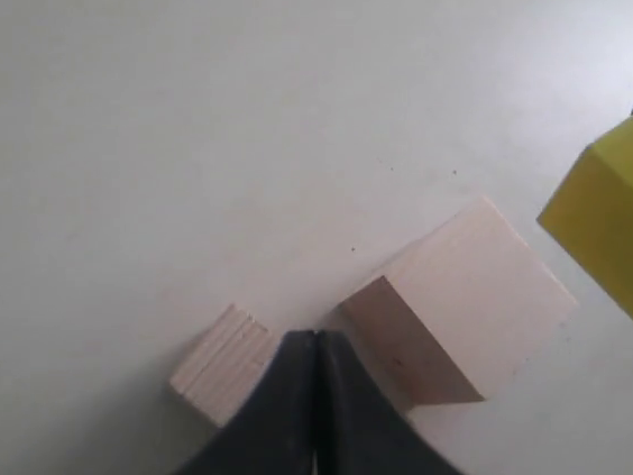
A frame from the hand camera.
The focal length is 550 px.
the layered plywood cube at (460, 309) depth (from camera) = 11 in.
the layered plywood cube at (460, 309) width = 4 in.
